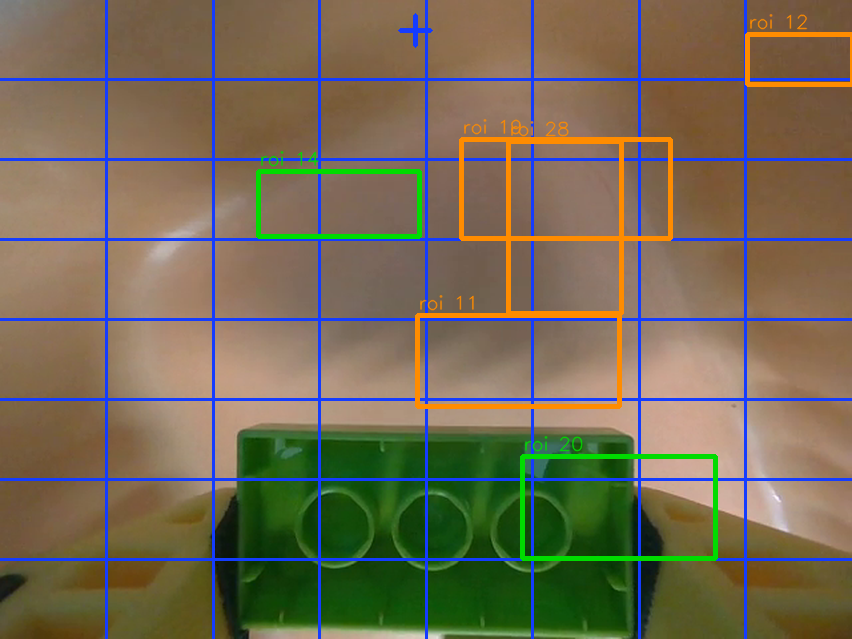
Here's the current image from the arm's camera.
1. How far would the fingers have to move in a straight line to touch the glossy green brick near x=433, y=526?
11 mm
